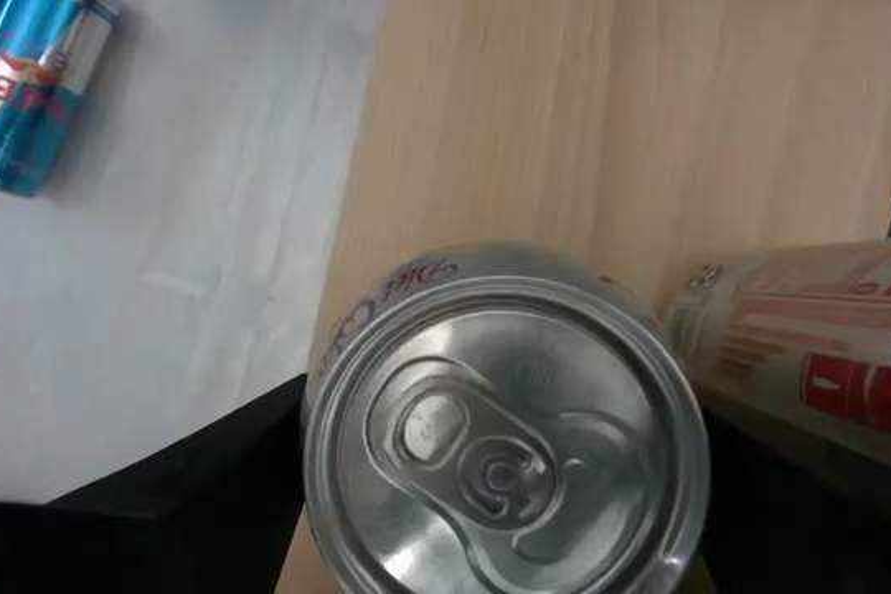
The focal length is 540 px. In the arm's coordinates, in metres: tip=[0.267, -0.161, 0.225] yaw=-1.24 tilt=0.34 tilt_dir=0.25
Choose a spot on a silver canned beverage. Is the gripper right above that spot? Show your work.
Silver canned beverage: at (507, 436)
Going straight down, the gripper lands at: (479, 395)
Gap right in the image: about 0.002 m
Gap up in the image: about -0.002 m
Image right, in the arm's axes = (cos(yaw), sin(yaw)) = (cos(-1.24), sin(-1.24)) = (0.325, -0.946)
Image up, in the arm's axes = (-sin(yaw), cos(yaw)) = (0.946, 0.325)
Move = gap right * image right + gap up * image up = 0.002 * (0.325, -0.946) + (-0.002) * (0.946, 0.325) = (-0.001, -0.003) m
New position = tip + move = (0.267, -0.161) + (-0.001, -0.003) = (0.266, -0.164) m
Distance to move = sqrt((-0.001)^2 + (-0.003)^2) = 0.003 m
Lined up (within 0.02 m)? 0.003 < 0.02, so yes
